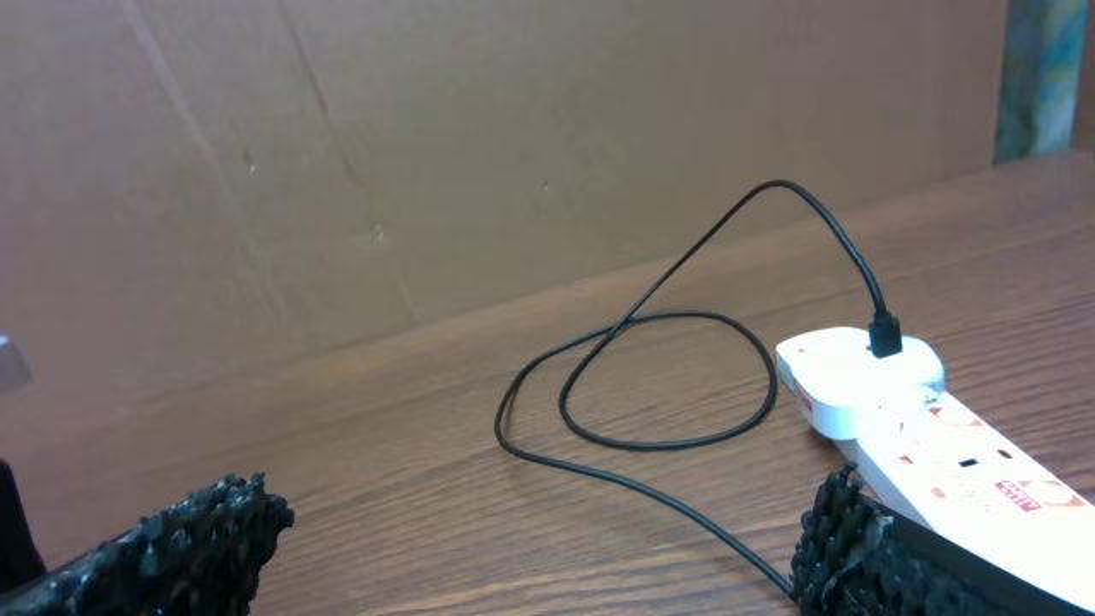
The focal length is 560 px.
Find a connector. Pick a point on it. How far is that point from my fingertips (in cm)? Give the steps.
Where the fingertips would meet: pixel (541, 509), depth ≈ 9.5 cm
Connector: pixel (883, 327), depth ≈ 29.2 cm
Forward = object depth - fingertip depth = 29.2 - 9.5 = 19.7 cm
Right of the fingertips ≈ 18.1 cm
Down from the fingertips ≈ -2.3 cm
Total distance = sqrt(forward^2 + right^2 + down^2) = sqrt(19.7^2 + 18.1^2 + (-2.3)^2) = 26.9 cm
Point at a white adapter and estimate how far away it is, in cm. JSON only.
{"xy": [948, 473], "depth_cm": 25.4}
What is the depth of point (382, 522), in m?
0.379
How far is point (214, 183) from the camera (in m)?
0.582
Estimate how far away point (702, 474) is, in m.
0.336
